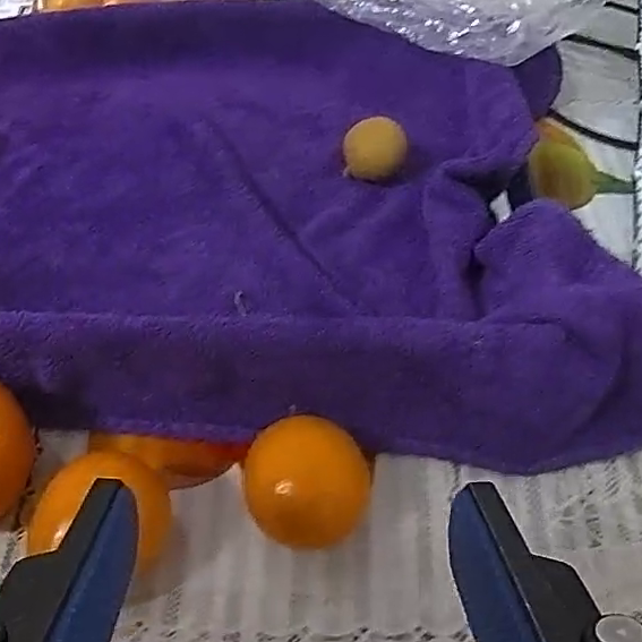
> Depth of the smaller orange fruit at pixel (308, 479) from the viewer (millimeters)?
It's 161 mm away.
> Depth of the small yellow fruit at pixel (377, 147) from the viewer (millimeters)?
It's 250 mm away.
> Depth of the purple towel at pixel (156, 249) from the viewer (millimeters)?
It's 243 mm away.
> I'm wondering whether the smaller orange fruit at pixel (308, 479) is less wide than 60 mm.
Yes.
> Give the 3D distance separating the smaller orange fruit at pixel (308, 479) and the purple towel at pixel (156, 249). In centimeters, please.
I'd say 11.6 cm.
